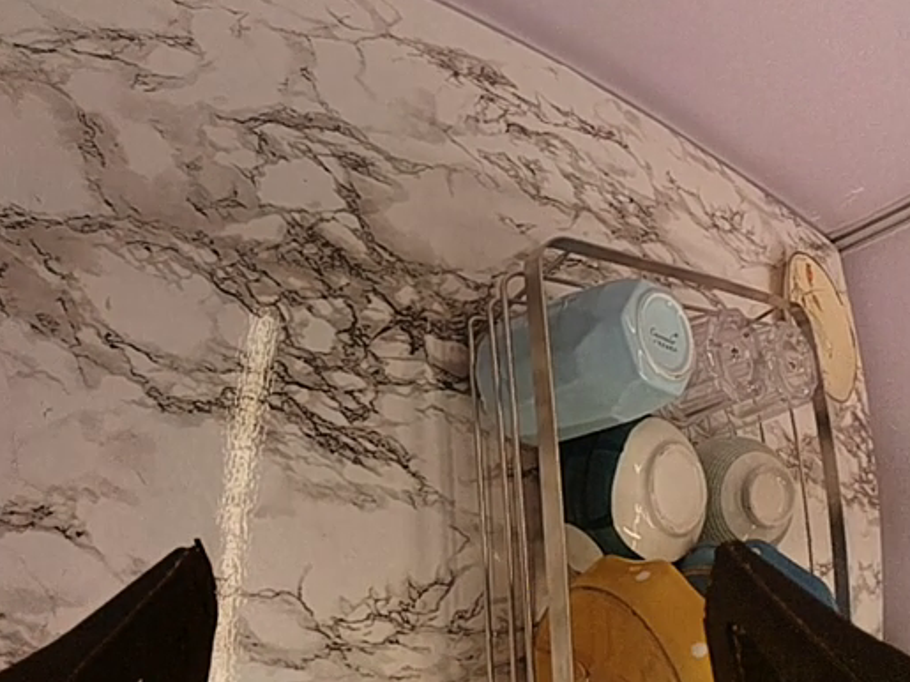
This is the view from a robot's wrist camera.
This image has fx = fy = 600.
Can you confirm the rack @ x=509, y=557 lies to the right of the end effector?
yes
Advance the TCP 7.7 centimetres along its approach direction: would it remain short of the rack?
yes
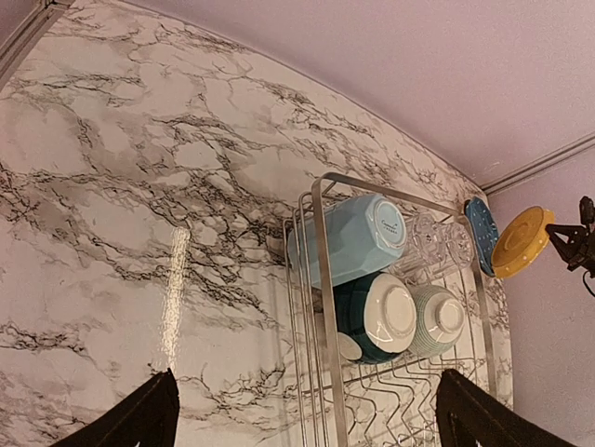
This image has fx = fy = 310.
Can you confirm the rack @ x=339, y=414 lies to the right of the end effector?
yes
Advance the TCP 5 centimetres along its approach direction: would it remain short of the rack?
yes
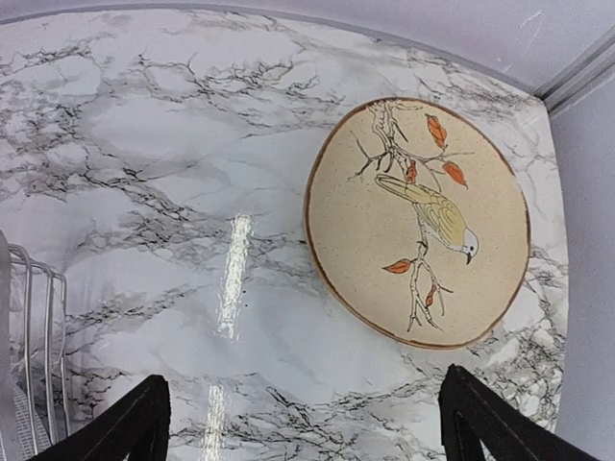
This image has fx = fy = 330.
Can you confirm the beige plate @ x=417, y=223 lies to the right of the end effector?
yes
Advance the TCP 30 centimetres along its approach direction: would it remain short of the beige plate?
no
